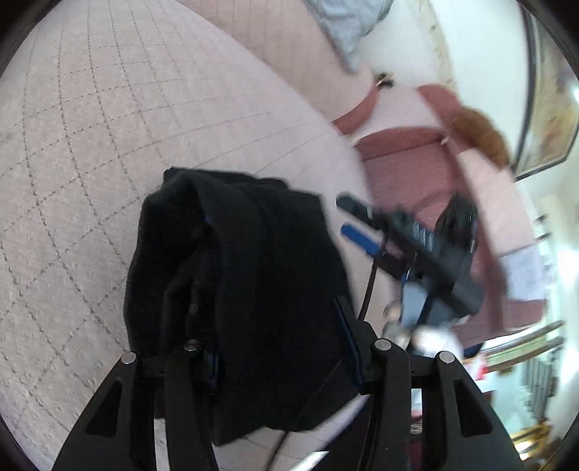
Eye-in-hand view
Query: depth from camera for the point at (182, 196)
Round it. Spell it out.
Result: thirteen centimetres
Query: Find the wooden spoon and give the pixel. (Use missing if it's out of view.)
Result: missing
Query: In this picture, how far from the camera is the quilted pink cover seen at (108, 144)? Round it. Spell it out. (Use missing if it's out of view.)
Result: eleven centimetres
